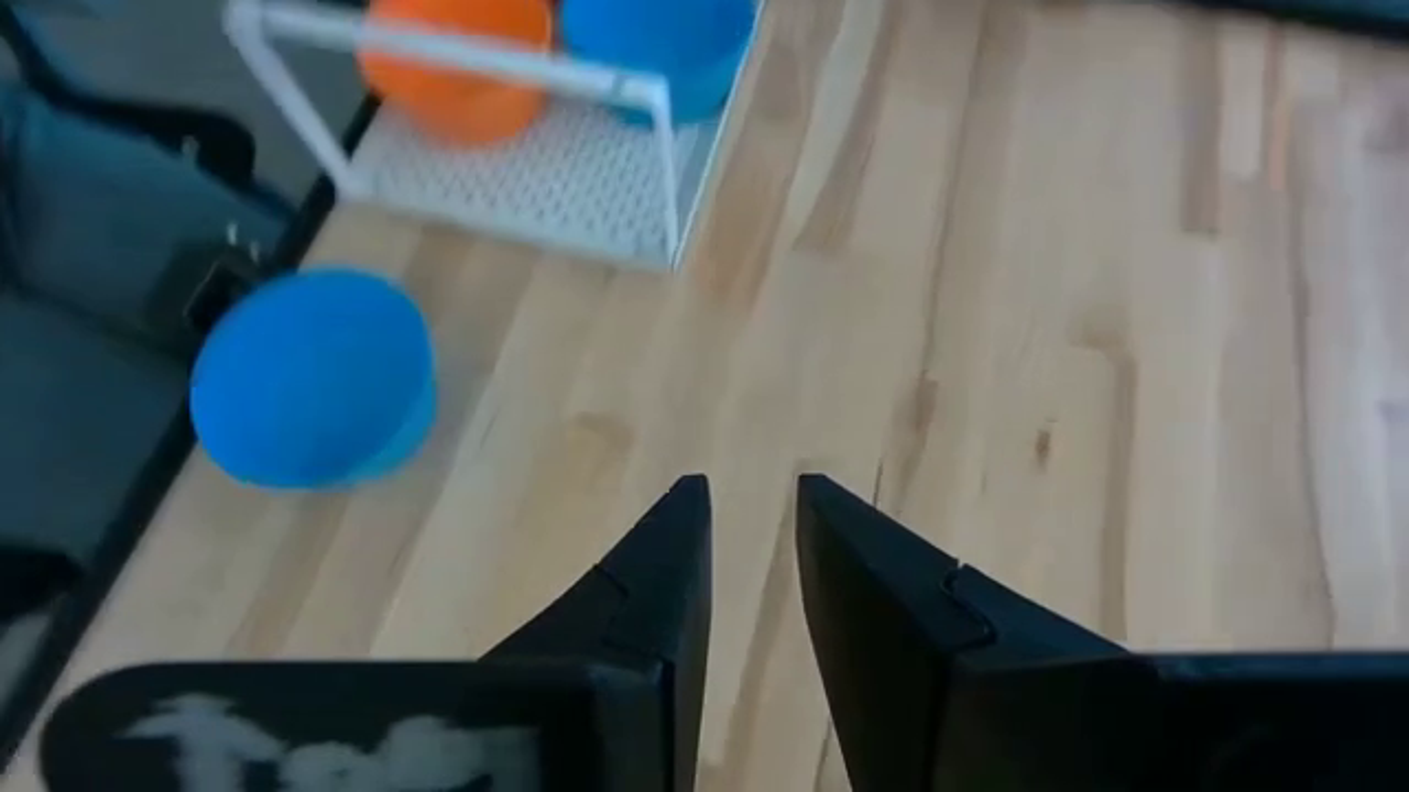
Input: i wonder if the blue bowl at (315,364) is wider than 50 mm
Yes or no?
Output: Yes
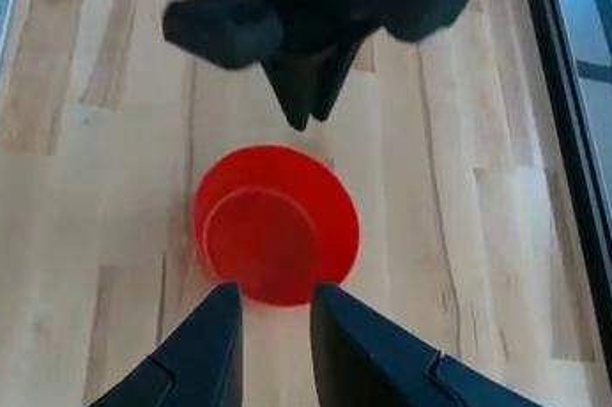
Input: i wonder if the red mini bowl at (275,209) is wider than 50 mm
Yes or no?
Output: Yes
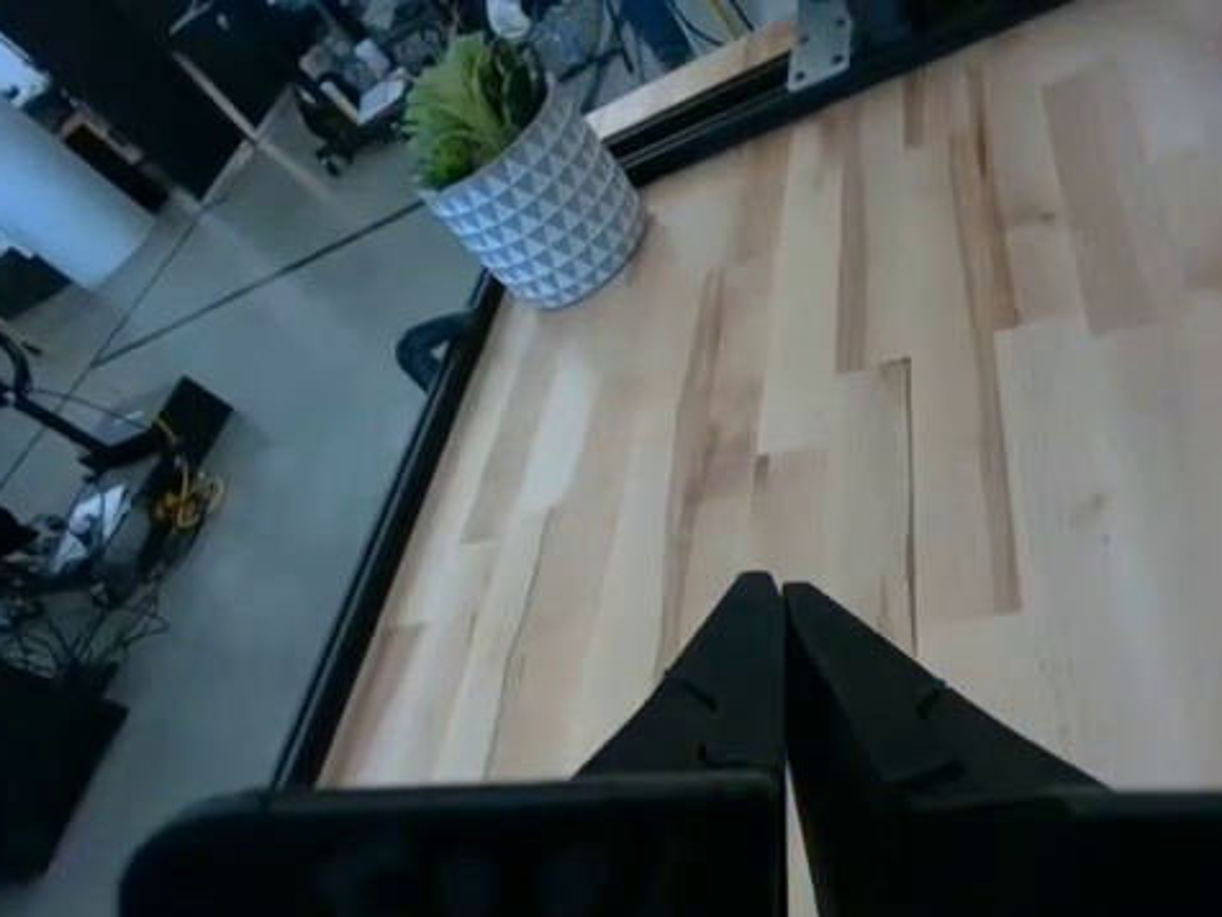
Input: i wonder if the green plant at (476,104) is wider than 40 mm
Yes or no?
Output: Yes
